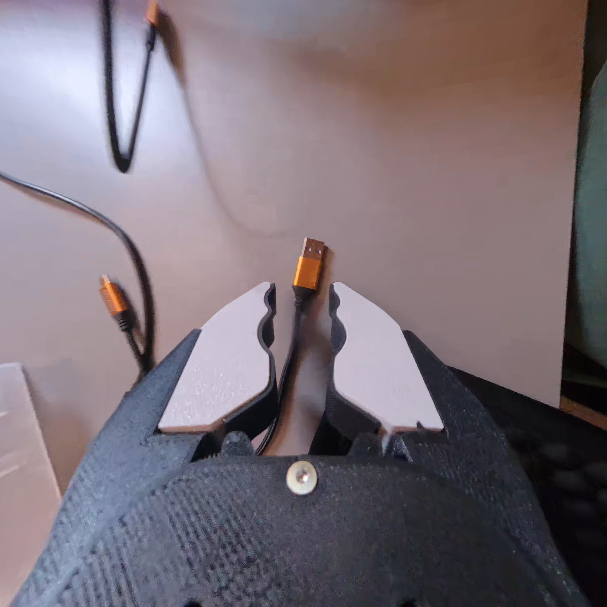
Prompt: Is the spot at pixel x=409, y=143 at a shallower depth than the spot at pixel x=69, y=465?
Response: yes

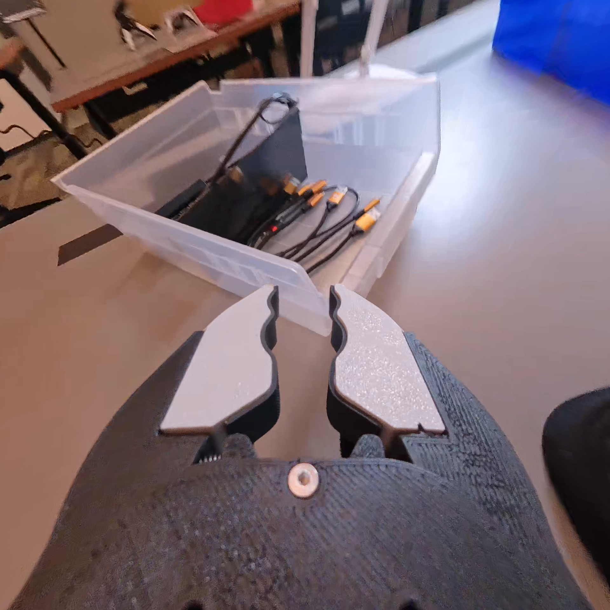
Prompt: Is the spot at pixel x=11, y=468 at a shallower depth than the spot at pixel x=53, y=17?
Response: yes

